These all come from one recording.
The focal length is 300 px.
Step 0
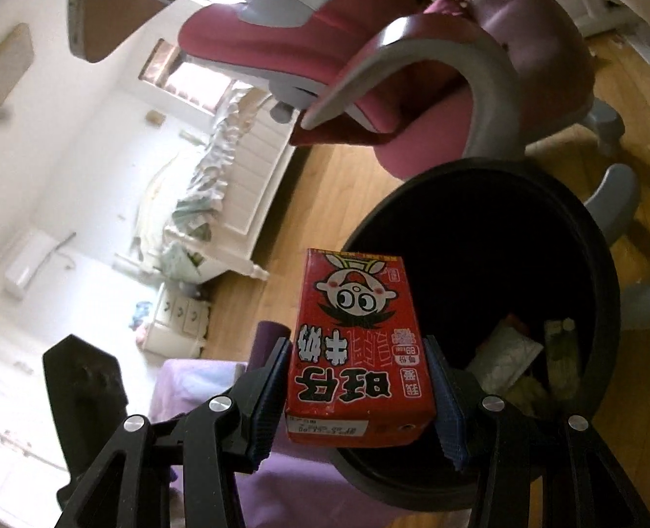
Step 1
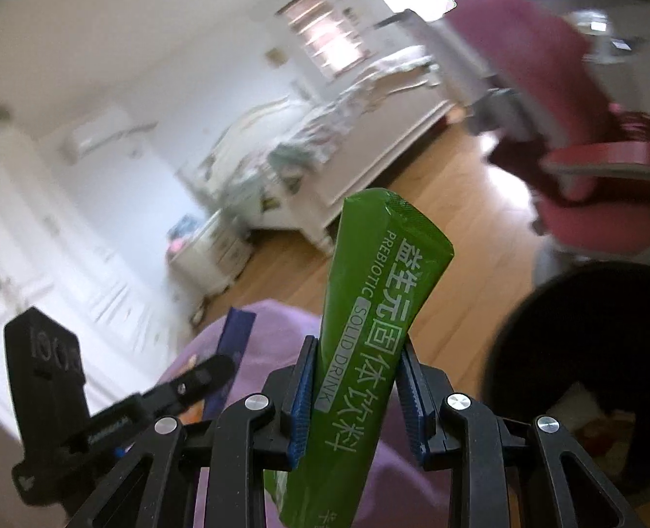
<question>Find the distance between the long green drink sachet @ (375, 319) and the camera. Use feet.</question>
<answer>0.3 ft</answer>
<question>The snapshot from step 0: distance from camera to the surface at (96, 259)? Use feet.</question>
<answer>9.4 ft</answer>
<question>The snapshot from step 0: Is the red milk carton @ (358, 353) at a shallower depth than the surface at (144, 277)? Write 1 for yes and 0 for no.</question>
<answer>1</answer>
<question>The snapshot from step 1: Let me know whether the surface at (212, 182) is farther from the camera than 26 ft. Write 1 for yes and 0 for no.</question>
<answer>0</answer>
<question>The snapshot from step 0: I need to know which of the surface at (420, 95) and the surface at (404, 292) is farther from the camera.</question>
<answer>the surface at (420, 95)</answer>
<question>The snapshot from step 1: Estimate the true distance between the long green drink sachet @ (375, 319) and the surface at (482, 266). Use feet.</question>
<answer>3.5 ft</answer>
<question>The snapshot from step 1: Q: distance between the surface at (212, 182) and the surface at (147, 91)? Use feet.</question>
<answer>5.1 ft</answer>
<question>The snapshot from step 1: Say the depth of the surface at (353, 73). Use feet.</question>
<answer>11.9 ft</answer>
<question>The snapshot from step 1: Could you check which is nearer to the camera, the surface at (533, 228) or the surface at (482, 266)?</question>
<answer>the surface at (533, 228)</answer>
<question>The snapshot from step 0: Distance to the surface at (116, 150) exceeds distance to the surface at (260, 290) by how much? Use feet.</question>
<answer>3.9 ft</answer>
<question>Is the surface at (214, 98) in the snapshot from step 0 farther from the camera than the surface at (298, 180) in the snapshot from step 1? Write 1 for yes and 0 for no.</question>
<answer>1</answer>
